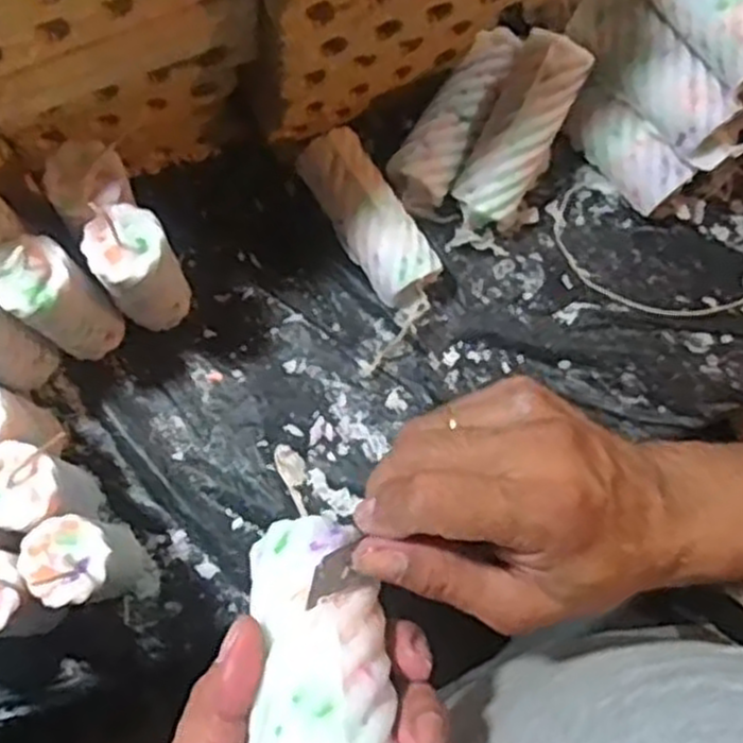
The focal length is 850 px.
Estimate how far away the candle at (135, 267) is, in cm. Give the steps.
Endpoints: (106, 205), (168, 331)
Real size: about 10.0 cm
Size in the image = sqrt((168 - 106)^2 + (331 - 205)^2) = 140 px
Distance = focal length * real size / size in the image = 850 * 10.0 / 140 = 60.7 cm
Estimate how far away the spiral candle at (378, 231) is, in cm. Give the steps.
Endpoints: (314, 139), (421, 299)
Real size: about 14.9 cm
Size in the image = sqrt((421 - 314)^2 + (299 - 139)^2) = 192 px
Distance = focal length * real size / size in the image = 850 * 14.9 / 192 = 66.0 cm
